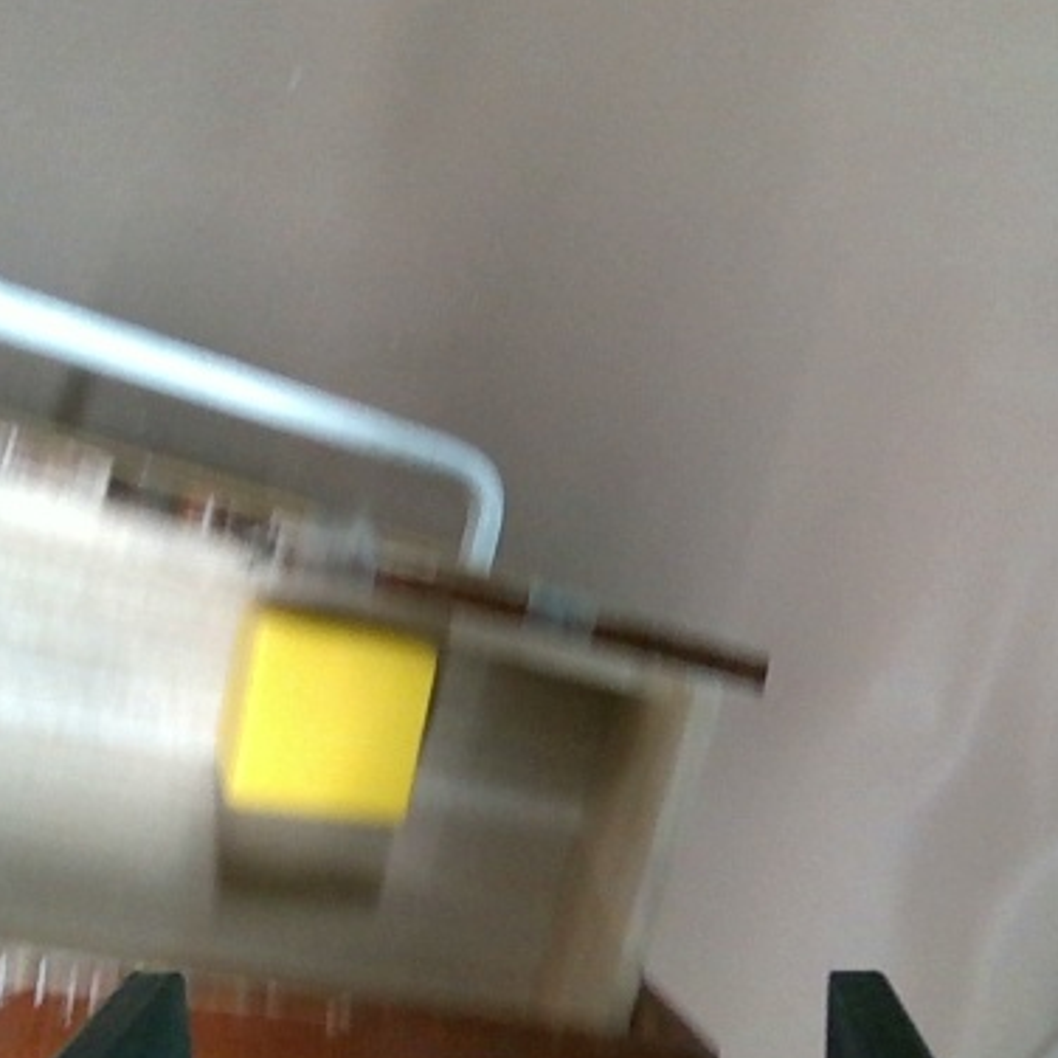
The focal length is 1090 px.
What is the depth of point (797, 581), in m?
0.53
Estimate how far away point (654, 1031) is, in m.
0.31
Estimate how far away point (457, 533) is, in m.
0.47
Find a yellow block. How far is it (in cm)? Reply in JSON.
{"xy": [324, 707], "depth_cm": 29.2}
